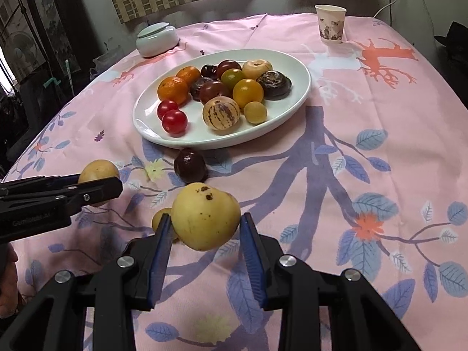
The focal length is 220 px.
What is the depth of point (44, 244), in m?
0.209
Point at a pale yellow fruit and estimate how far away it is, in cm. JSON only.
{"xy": [205, 215], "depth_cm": 10.5}
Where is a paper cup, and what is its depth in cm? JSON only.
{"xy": [331, 17], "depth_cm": 33.3}
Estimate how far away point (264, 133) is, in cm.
21.8
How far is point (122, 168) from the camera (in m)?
0.270
